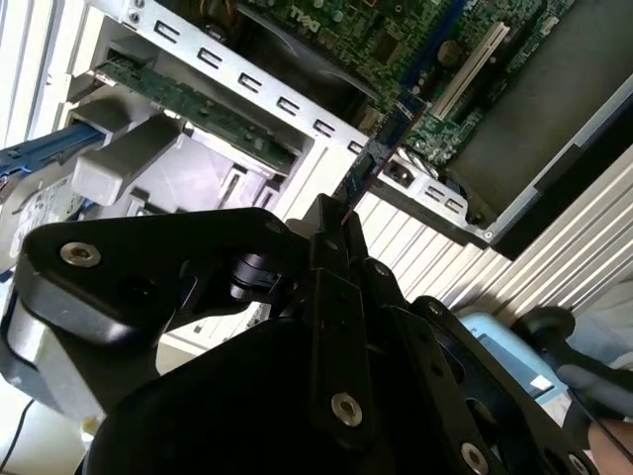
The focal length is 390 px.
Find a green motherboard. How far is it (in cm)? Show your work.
Pixel: (214, 118)
Endpoints: (106, 62), (292, 160)
Apparent span = √((292 - 106)² + (160 - 62)²) = 210 px
Physical span ≈ 15.9 cm
Distance from the camera = focal length × physical span / apparent span = 390 × 15.9 / 210 = 29.5 cm
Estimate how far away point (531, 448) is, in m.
0.080
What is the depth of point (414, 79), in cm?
34.0
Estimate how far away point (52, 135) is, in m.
0.298
